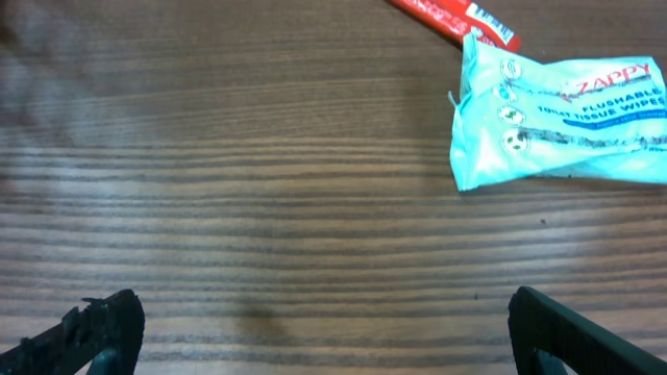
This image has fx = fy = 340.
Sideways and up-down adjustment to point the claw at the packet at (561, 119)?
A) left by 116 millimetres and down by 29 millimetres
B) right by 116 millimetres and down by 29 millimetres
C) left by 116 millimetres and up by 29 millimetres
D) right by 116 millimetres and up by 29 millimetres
D

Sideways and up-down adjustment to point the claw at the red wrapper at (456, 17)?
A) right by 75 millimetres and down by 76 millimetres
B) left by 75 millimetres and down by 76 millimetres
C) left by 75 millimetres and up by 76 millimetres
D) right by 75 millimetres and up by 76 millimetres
D

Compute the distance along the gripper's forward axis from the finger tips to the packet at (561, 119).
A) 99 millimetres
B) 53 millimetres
A

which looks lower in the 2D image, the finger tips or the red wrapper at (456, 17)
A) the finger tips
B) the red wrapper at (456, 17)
A

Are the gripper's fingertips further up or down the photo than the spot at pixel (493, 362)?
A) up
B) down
A

